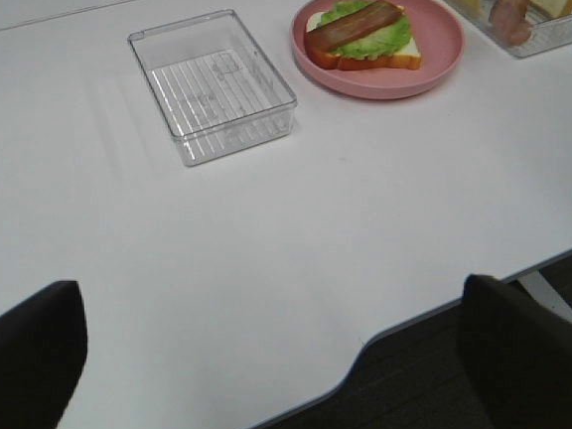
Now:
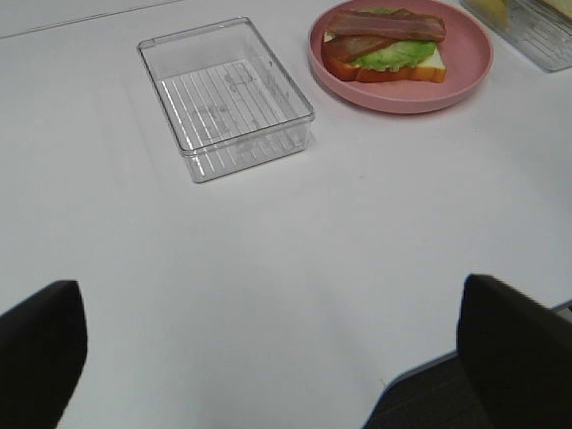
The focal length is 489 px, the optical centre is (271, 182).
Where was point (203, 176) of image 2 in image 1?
[193, 160]
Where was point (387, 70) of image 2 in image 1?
[366, 58]
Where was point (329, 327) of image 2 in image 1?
[312, 294]
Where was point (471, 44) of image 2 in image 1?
[445, 32]
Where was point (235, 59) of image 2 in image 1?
[222, 49]
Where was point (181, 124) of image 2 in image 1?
[171, 112]
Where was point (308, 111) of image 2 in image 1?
[291, 98]
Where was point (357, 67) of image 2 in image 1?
[338, 55]
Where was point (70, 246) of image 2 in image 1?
[70, 227]
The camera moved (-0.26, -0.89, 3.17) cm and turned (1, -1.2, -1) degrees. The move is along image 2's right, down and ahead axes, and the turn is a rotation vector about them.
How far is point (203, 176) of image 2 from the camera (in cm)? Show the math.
Match in image 1: (193, 160)
Lens distortion: small
Without the rotation = (193, 160) rotated by (-1, 1.2, 1) degrees = (204, 167)
Disparity in y = 167 - 176 = -9 px, too small to triangulate
Depth by eye ~ 47.2 cm
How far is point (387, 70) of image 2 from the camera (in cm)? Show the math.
Match in image 1: (366, 58)
Lens distortion: small
Without the rotation = (366, 58) rotated by (-1, 1.2, 1) degrees = (378, 68)
Disparity in x = 378 - 387 = -9 px, too small to triangulate
Depth by eye ~ 54.6 cm
